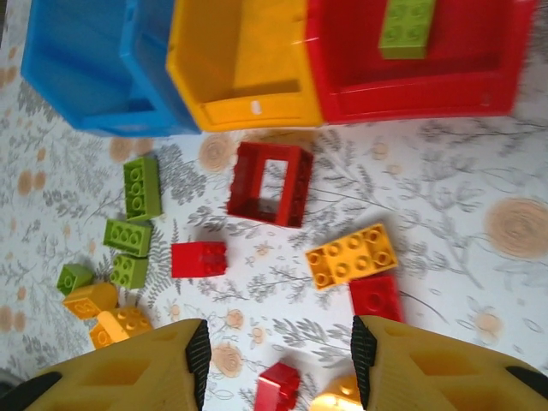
1. If a box is put right beside the green brick at (407, 27) on its left-hand side in the picture, is it horizontally closer to the small red brick at (278, 387) than the green brick at (407, 27) is?
yes
2. Which direction of camera yaw, left or right, would take the green brick at (407, 27) farther from the middle of the image?
left
